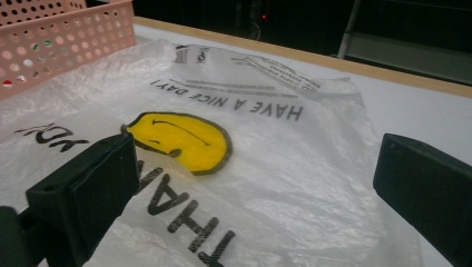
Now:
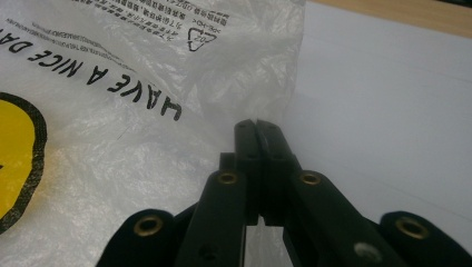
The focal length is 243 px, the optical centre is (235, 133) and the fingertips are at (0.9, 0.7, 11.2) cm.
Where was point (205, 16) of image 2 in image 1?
[310, 82]
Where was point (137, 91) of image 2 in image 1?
[268, 109]
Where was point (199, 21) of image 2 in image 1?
[307, 84]
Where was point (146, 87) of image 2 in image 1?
[275, 105]
